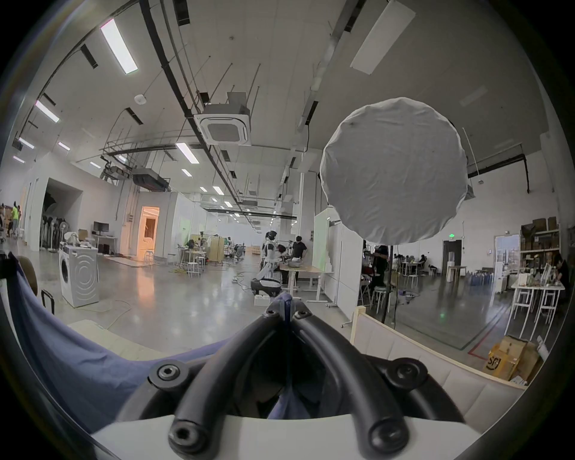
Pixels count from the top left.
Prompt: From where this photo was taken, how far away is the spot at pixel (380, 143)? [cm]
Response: 63.7

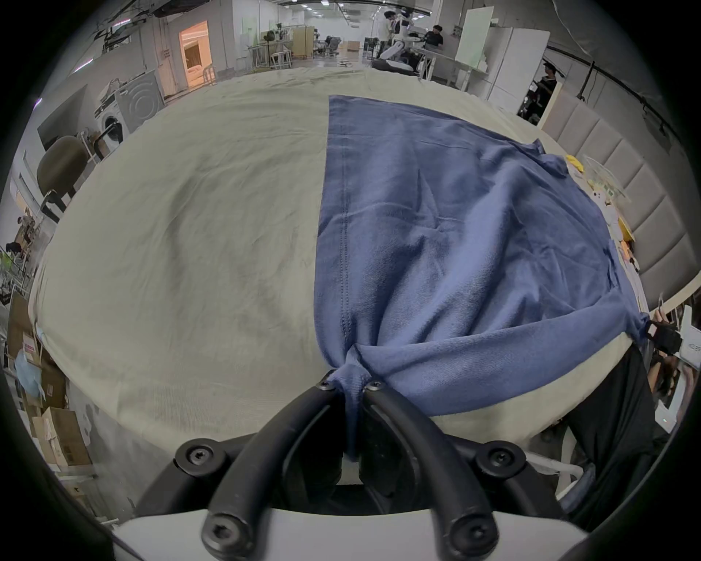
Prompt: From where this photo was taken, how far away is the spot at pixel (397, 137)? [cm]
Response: 21.3

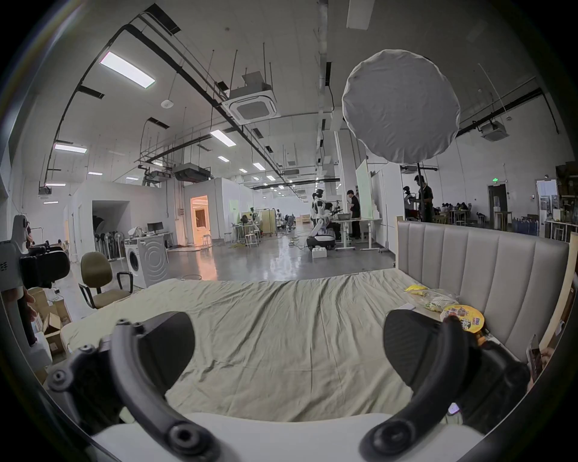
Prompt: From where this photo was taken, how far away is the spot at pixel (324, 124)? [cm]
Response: 605.8

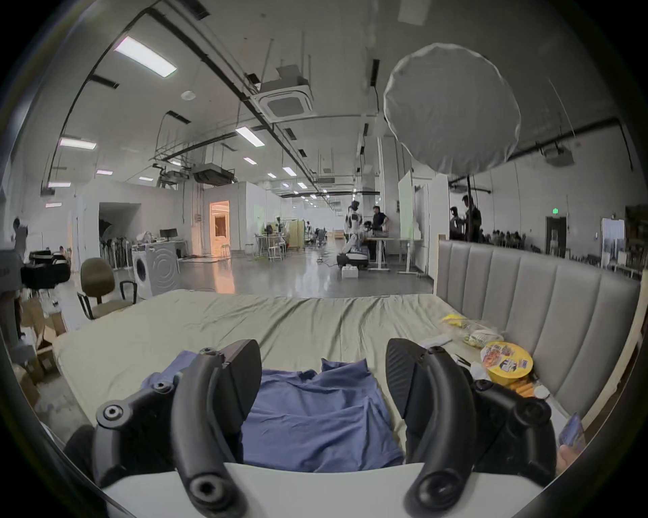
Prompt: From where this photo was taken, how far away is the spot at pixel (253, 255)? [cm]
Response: 671.8

